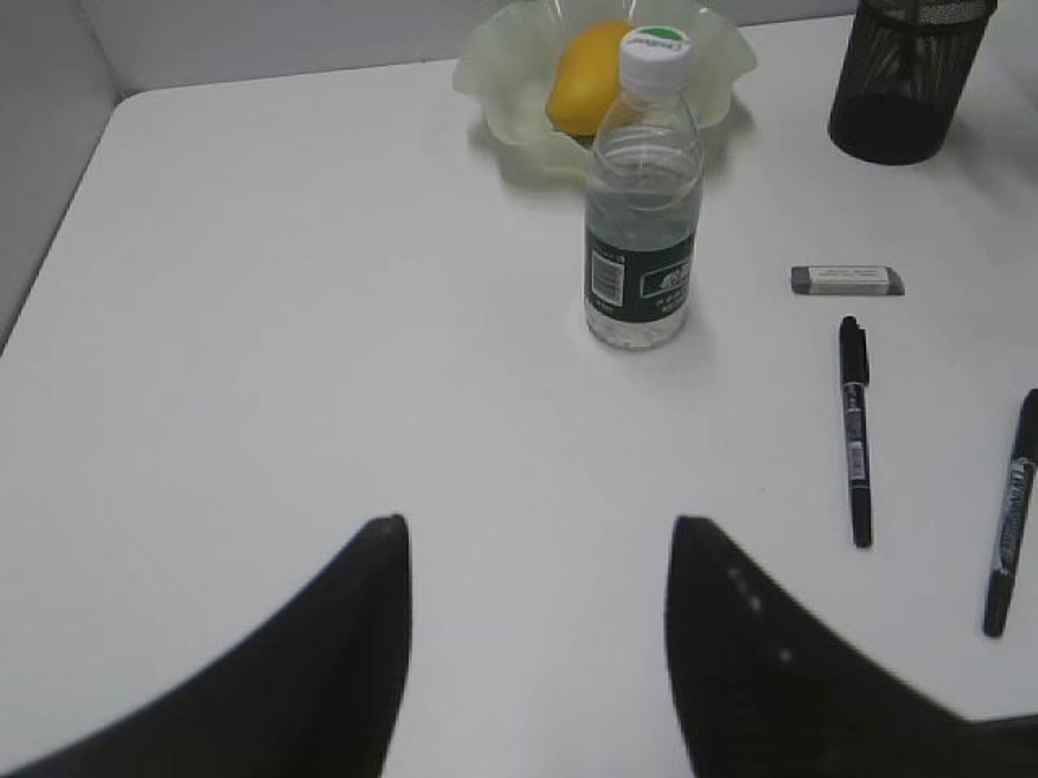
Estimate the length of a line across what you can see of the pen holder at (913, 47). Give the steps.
Real span ≈ 7.4 cm
Opposite edges: (845, 57), (962, 88)
Apparent span = √((962 - 845)² + (88 - 57)²) = 121 px
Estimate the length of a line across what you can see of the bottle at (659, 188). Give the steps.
Real span ≈ 5.4 cm
Opposite edges: (587, 182), (700, 192)
Apparent span = √((700 - 587)² + (192 - 182)²) = 113 px
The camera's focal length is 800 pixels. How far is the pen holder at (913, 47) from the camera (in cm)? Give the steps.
Distance from the camera = focal length · real span / apparent span = 800 · 7.4 / 121 = 48.9 cm
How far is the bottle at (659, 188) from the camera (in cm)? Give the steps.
Distance from the camera = focal length · real span / apparent span = 800 · 5.4 / 113 = 38.2 cm
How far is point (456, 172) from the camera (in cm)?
57.7
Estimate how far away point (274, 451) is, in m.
0.42
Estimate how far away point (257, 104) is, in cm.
65.6
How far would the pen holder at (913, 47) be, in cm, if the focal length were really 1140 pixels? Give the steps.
Distance from the camera = focal length · real span / apparent span = 1140 · 7.4 / 121 = 69.7 cm
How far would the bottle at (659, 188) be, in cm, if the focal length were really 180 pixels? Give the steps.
Distance from the camera = focal length · real span / apparent span = 180 · 5.4 / 113 = 8.6 cm
